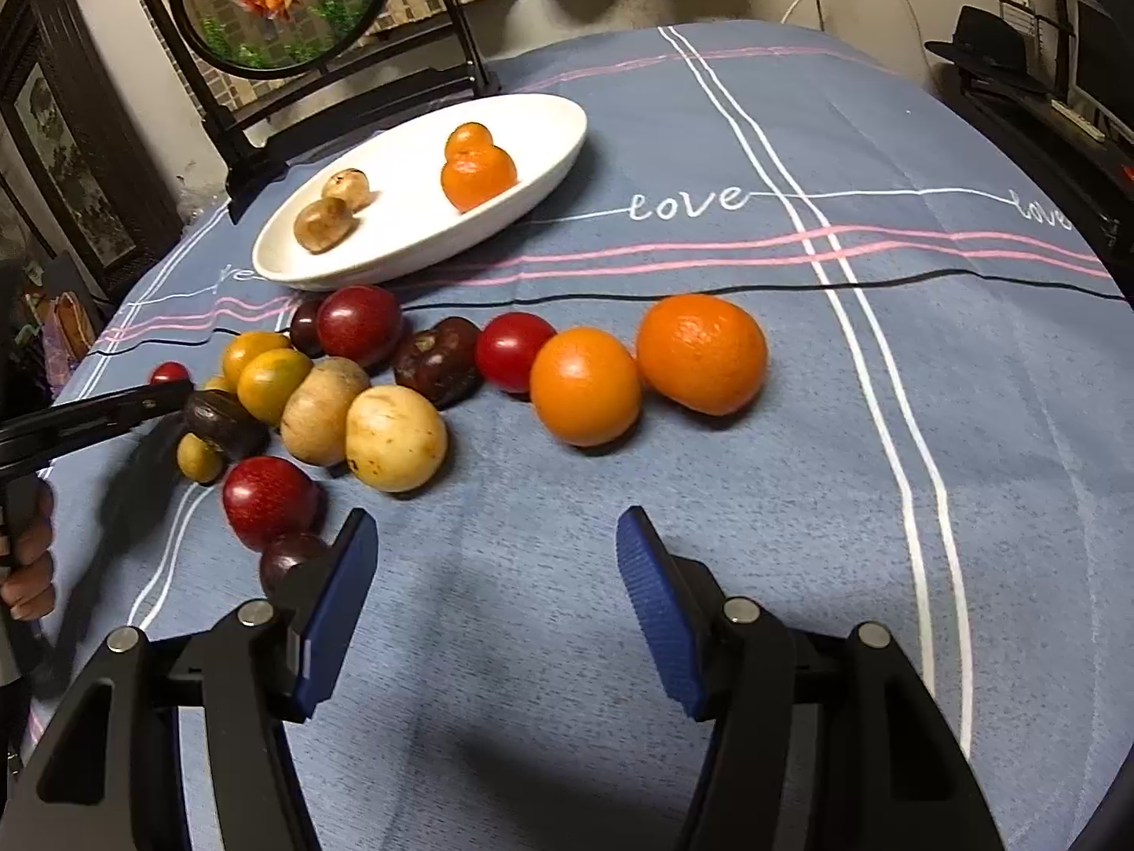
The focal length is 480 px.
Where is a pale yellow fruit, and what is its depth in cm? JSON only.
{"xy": [316, 415], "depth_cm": 17.4}
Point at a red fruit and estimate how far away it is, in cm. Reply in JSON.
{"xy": [512, 340], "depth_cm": 17.8}
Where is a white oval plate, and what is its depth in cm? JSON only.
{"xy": [398, 248], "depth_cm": 22.6}
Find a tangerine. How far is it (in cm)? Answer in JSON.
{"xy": [700, 347], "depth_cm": 13.3}
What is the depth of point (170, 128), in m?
1.153
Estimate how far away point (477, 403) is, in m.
0.195
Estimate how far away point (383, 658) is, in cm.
13.5
